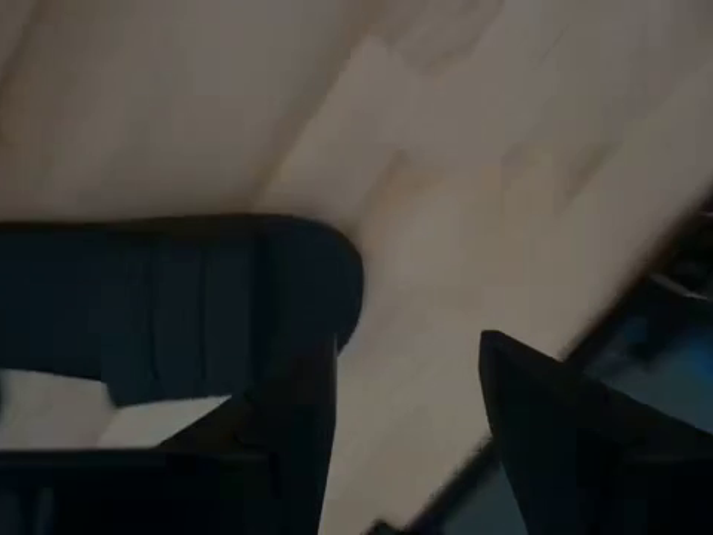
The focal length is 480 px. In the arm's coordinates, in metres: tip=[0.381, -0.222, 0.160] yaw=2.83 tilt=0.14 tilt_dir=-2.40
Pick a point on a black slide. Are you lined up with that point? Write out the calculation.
Black slide: pixel (125, 311)
Where the gripper would land: (365, 243)
Gap right in the image ≈ -0.113 m
Gap up in the image ≈ -0.022 m
Image right, in the arm's axes = (cos(yaw), sin(yaw)) = (cos(2.83), sin(2.83)) = (-0.952, 0.307)
Image up, in the arm's axes = (-sin(yaw), cos(yaw)) = (-0.307, -0.952)
Move = gap right × image right + gap up × image up = -0.113 × (-0.952, 0.307) + (-0.022) × (-0.307, -0.952) = (0.114, -0.014) m
New position = tip + move = (0.381, -0.222) + (0.114, -0.014) = (0.495, -0.236) m
Distance to move = √(0.114² + (-0.014)²) = 0.115 m
Lined up (within 0.02 m)? 0.115 ≥ 0.02, so no
